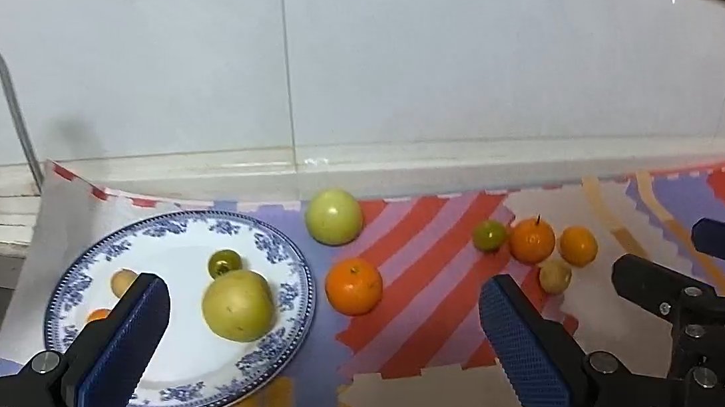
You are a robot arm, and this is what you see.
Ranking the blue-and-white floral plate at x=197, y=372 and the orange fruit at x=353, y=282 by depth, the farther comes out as the orange fruit.
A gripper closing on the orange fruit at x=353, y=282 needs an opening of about 4.0 cm.
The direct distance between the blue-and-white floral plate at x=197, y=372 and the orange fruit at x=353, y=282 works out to 12.1 cm.
